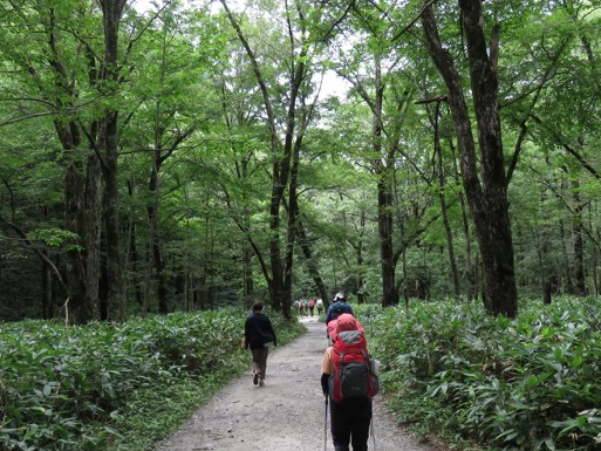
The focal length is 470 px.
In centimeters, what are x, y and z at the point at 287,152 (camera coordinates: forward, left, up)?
(1876, 45, 287)

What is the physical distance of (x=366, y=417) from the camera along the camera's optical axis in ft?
13.8

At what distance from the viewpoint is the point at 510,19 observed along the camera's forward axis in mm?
8881

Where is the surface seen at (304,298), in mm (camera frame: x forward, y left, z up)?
(49198, -507, -7641)

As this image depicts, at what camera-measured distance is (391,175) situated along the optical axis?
53.4 ft

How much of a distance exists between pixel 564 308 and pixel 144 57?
1219 cm

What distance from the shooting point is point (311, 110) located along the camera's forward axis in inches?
760

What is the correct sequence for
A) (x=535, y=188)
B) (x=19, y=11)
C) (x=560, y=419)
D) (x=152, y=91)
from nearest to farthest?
(x=560, y=419) → (x=19, y=11) → (x=152, y=91) → (x=535, y=188)

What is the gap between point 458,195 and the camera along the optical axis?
13316mm

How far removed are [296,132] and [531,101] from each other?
10.5m

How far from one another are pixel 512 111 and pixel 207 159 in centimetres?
928

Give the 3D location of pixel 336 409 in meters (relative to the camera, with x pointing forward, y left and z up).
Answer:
(4.21, -0.34, -1.67)

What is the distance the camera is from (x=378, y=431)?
6.19 metres

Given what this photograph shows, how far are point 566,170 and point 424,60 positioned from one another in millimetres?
7851

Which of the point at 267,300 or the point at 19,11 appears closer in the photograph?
the point at 19,11

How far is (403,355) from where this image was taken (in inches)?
308

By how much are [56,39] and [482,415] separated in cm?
1242

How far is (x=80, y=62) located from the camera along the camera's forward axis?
11.5 meters

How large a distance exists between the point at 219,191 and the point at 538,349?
1738 centimetres

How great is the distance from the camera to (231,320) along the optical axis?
14.1 m

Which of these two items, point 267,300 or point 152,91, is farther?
point 267,300

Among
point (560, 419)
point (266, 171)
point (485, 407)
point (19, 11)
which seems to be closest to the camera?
point (560, 419)

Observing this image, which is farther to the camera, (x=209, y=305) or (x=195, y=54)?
(x=209, y=305)
